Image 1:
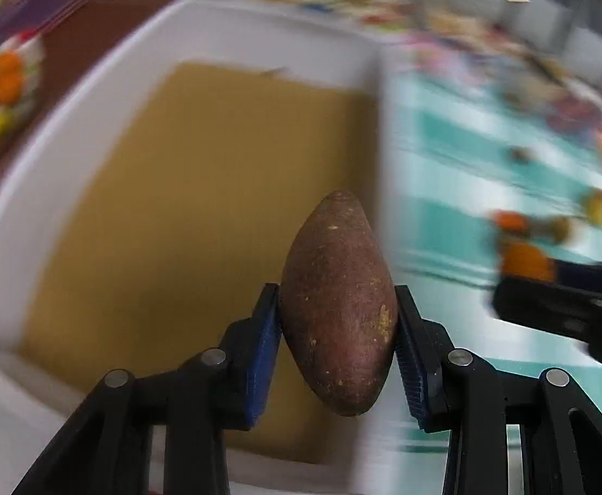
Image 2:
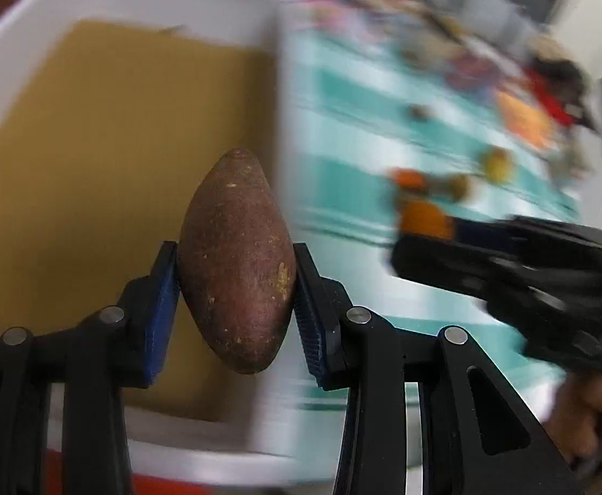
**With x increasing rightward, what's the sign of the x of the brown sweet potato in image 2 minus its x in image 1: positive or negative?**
negative

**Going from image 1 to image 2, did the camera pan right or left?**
right

